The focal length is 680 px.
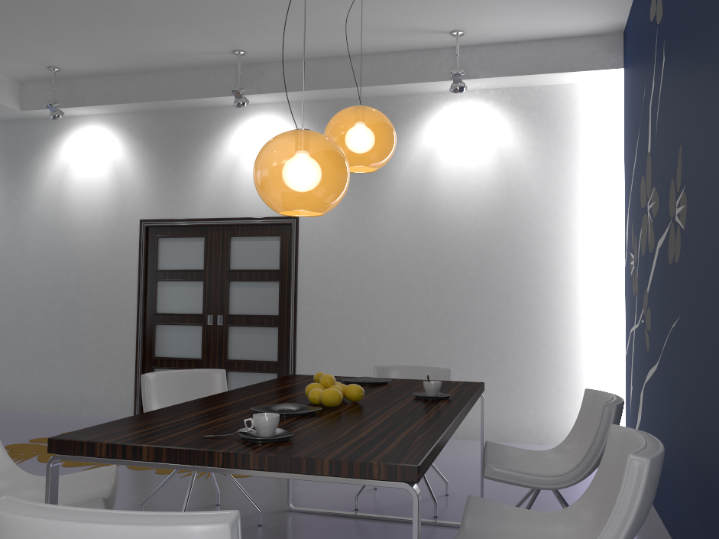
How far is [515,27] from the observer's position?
5588 mm

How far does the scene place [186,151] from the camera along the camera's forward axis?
7000mm

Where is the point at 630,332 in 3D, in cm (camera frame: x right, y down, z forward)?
(208, 48, 518)

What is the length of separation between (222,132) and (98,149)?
1461 millimetres

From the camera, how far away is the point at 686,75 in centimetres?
318

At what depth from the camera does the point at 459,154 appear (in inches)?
247

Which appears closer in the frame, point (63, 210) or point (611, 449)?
point (611, 449)

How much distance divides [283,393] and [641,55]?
3404 millimetres

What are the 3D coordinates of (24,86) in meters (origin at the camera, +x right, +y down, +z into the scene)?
(-3.56, -1.94, 7.21)

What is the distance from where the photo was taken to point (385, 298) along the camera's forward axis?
20.9ft

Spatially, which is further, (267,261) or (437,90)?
(267,261)

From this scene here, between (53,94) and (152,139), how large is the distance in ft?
3.31

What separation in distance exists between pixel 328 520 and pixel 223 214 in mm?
3845

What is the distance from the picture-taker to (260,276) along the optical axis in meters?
6.73

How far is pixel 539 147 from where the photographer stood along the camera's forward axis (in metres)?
6.08

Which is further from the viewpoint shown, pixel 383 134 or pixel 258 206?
pixel 258 206

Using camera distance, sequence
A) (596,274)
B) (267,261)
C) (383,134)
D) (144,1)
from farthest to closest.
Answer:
(267,261), (596,274), (144,1), (383,134)

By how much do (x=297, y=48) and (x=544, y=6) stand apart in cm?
218

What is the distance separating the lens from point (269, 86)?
21.2 ft

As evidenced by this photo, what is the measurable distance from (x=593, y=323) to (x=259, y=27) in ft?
12.5

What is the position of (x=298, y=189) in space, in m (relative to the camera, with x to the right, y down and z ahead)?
(-0.21, -0.28, 2.36)

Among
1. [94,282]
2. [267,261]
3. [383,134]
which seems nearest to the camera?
[383,134]

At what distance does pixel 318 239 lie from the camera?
658 cm
